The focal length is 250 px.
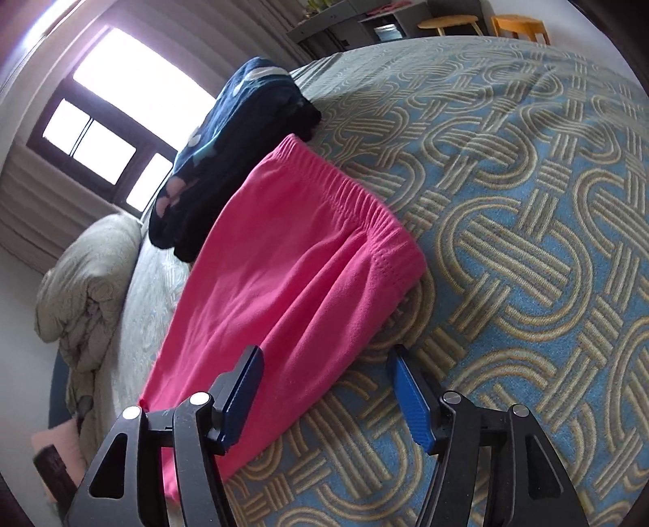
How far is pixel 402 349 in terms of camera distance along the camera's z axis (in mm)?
102

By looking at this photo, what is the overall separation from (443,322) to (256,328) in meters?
0.112

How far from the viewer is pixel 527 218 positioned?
3.50 inches

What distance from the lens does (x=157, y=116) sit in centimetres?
133.3

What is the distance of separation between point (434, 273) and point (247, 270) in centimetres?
13.2

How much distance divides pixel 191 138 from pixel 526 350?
47.9 cm

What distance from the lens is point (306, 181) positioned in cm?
15.4

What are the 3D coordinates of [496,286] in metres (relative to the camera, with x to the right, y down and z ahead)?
(0.074, 0.001, 0.090)

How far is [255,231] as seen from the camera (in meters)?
0.181

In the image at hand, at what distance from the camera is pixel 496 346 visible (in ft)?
0.271

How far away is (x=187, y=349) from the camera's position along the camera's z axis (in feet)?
0.701

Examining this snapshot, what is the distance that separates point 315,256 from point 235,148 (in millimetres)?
183

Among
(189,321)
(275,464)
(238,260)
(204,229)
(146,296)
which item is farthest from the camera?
(146,296)

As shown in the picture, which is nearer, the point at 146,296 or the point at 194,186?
the point at 194,186

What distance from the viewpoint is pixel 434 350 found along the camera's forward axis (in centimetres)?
9.8

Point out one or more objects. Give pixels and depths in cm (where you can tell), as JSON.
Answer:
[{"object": "desk", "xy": [446, 20]}, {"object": "pants", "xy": [283, 264], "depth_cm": 16.3}, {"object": "elastic waistband", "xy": [365, 211], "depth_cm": 12.5}]

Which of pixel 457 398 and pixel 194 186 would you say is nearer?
pixel 457 398

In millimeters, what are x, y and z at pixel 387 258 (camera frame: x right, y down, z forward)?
(26, -11, 106)
